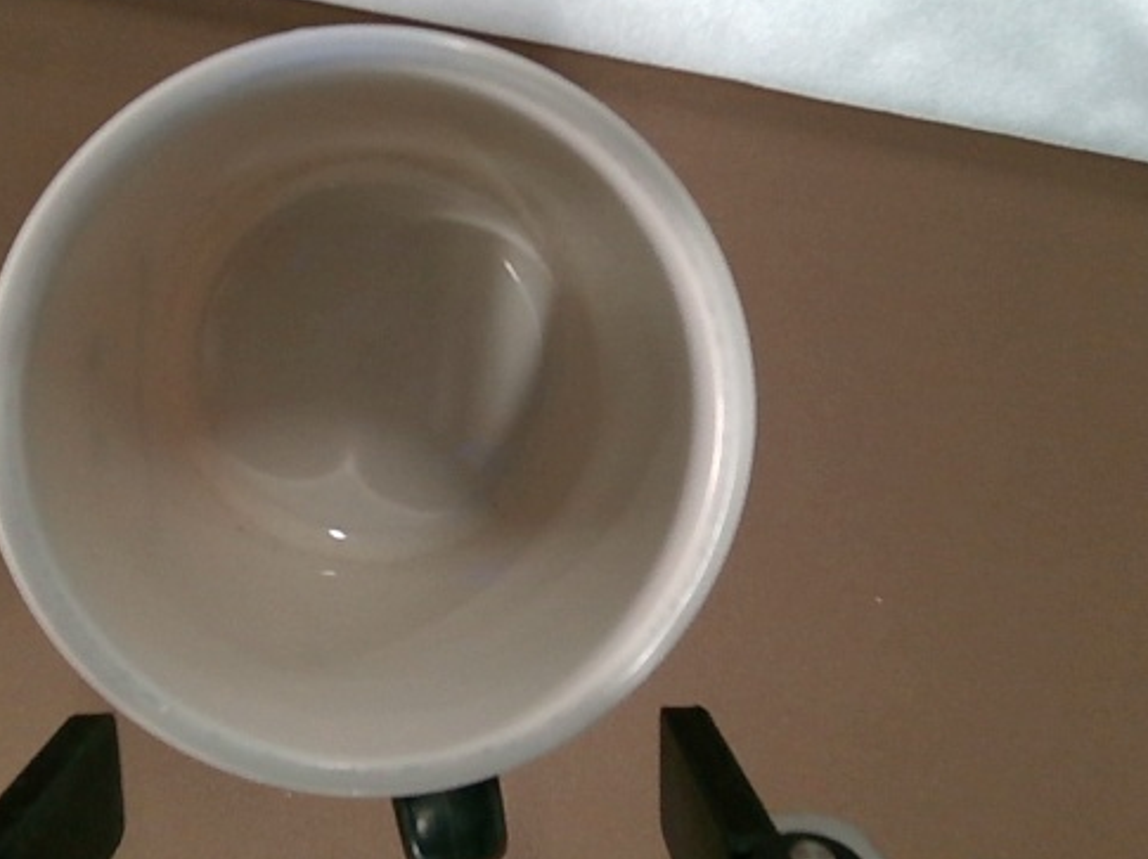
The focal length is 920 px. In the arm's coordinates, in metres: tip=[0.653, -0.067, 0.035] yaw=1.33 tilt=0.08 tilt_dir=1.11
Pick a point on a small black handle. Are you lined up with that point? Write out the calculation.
Small black handle: at (450, 829)
Spot straight below the gripper: (392, 722)
Error right in the image ≈ 0.008 m
Error up in the image ≈ -0.004 m
Image right, in the arm's axes = (cos(yaw), sin(yaw)) = (cos(1.33), sin(1.33)) = (0.238, 0.971)
Image up, in the arm's axes = (-sin(yaw), cos(yaw)) = (-0.971, 0.238)
Move = error right × image right + error up × image up = 0.008 × (0.238, 0.971) + (-0.004) × (-0.971, 0.238) = (0.006, 0.007) m
Goal = tip + move = (0.653, -0.067) + (0.006, 0.007) = (0.659, -0.060) m
Length of the move = √(0.006² + 0.007²) = 0.009 m
Lined up (within 0.02 m)? 0.009 < 0.02, so yes
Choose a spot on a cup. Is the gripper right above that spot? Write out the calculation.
Cup: at (365, 384)
Spot straight below the gripper: (392, 722)
Error right in the image ≈ -0.005 m
Error up in the image ≈ 0.057 m
Image right, in the arm's axes = (cos(yaw), sin(yaw)) = (cos(1.33), sin(1.33)) = (0.238, 0.971)
Image up, in the arm's axes = (-sin(yaw), cos(yaw)) = (-0.971, 0.238)
Move = error right × image right + error up × image up = -0.005 × (0.238, 0.971) + 0.057 × (-0.971, 0.238) = (-0.057, 0.009) m
Goal = tip + move = (0.653, -0.067) + (-0.057, 0.009) = (0.596, -0.058) m
Length of the move = √((-0.057)² + 0.009²) = 0.058 m
Lined up (within 0.02 m)? 0.058 ≥ 0.02, so no
